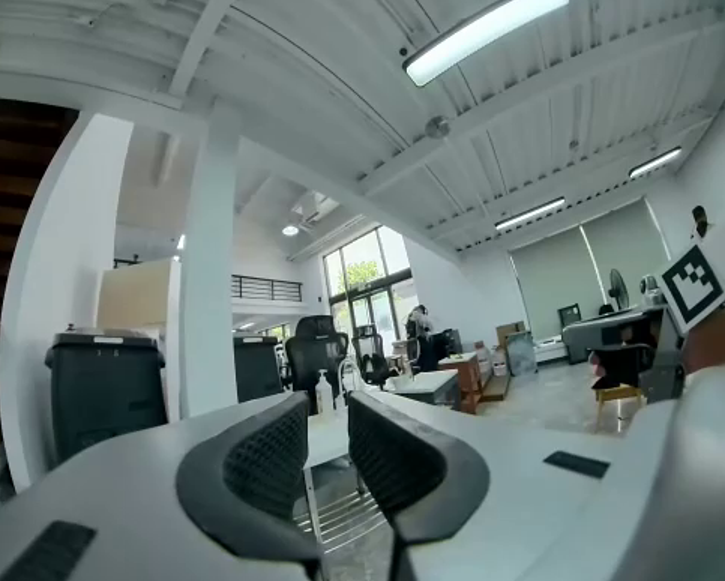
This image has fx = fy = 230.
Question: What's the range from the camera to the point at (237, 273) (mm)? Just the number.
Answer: 6380

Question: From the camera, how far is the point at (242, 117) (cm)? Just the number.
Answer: 126.7

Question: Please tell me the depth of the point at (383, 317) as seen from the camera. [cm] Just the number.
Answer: 681.5

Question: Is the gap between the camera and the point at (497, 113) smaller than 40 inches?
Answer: nope

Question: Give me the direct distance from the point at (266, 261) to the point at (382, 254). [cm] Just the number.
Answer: 389.0

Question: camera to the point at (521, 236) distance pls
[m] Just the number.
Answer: 4.744

